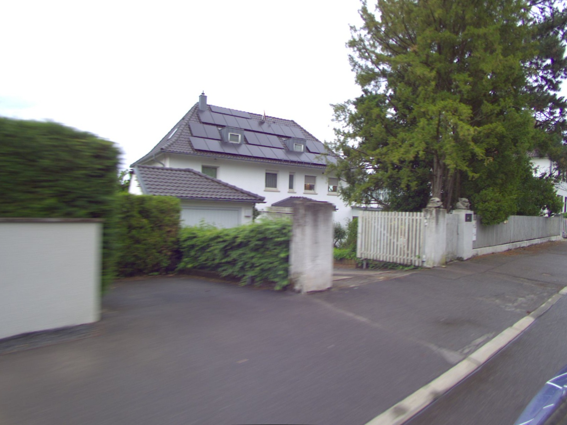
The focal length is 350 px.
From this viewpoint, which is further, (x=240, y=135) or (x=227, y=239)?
(x=240, y=135)

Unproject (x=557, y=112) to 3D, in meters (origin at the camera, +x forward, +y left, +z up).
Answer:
(16.59, -12.72, 4.50)

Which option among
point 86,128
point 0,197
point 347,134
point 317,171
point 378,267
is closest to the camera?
point 0,197

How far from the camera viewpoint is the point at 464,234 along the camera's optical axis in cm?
1015

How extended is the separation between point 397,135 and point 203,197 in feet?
24.4

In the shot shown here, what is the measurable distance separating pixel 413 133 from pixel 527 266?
4.46 meters

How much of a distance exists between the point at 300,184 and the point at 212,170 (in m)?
6.88

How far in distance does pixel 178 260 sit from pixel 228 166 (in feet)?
44.9

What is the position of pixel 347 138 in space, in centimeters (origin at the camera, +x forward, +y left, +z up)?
(1318, -239, 265)

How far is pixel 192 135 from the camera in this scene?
23073mm

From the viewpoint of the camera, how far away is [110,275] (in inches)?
364

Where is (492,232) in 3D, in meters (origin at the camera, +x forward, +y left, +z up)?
(11.66, -6.81, -0.62)

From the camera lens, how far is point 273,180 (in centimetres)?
2557

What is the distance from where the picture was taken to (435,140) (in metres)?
9.84

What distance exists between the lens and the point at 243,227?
706 centimetres

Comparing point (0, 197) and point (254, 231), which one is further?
point (254, 231)

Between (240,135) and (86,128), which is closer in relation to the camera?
(86,128)

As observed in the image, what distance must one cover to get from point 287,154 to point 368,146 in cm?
1413

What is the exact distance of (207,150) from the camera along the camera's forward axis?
22.1 m

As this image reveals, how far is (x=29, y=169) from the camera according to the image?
3.82m

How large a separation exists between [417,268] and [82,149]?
24.6 ft

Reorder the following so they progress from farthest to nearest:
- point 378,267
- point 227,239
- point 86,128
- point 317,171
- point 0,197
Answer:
point 317,171, point 378,267, point 227,239, point 86,128, point 0,197

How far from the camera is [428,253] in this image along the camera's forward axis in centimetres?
875
